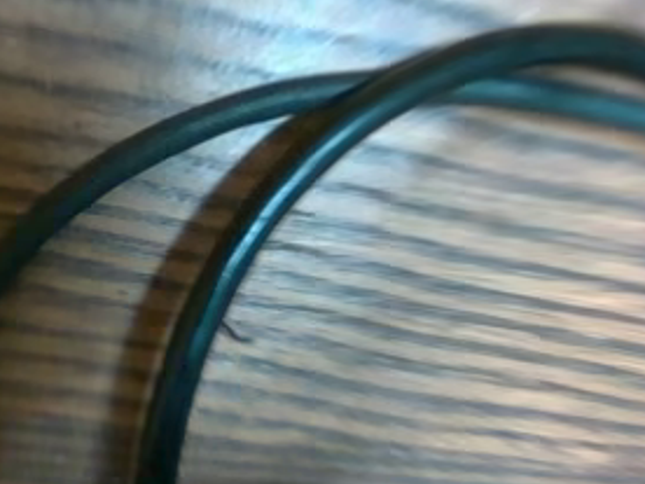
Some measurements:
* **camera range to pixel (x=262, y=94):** 9.2 centimetres
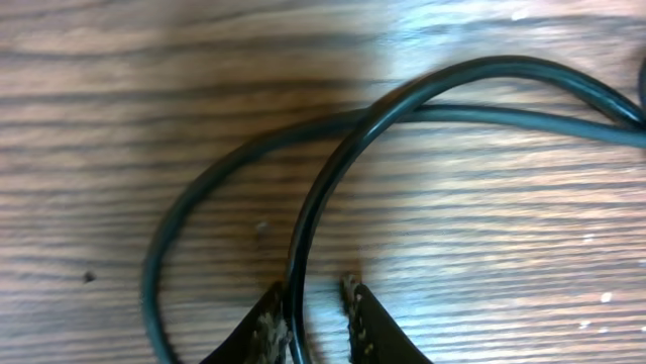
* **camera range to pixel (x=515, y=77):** 7.8 centimetres
